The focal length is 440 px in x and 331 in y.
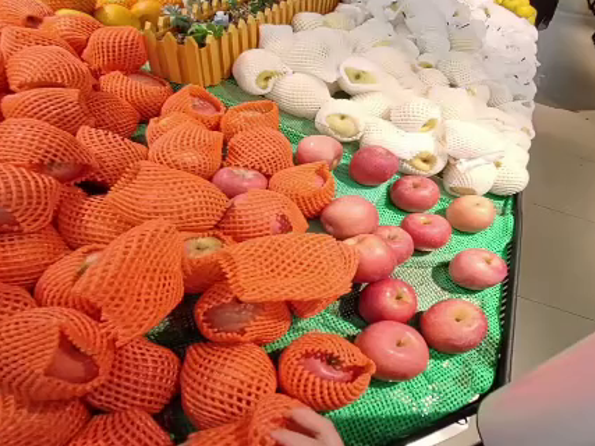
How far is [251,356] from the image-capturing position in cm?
46.3

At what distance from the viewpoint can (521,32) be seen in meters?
1.454

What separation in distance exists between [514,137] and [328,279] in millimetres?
686

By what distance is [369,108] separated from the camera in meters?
0.777

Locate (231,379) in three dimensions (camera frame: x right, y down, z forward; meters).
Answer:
(-0.057, 0.192, 0.428)

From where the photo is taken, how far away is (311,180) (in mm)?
605

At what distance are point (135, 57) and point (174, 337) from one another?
1.884 feet

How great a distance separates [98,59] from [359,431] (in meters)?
0.782

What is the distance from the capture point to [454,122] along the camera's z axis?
2.441 feet

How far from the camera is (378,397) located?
1.650 feet

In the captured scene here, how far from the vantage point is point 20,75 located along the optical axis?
61.0 cm

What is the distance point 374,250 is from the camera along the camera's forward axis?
54.6 cm

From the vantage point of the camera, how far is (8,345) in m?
0.371

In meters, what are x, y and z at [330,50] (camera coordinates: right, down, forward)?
(0.064, -0.412, 0.771)

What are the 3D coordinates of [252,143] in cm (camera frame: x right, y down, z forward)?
(-6.3, -16.2, 67.2)
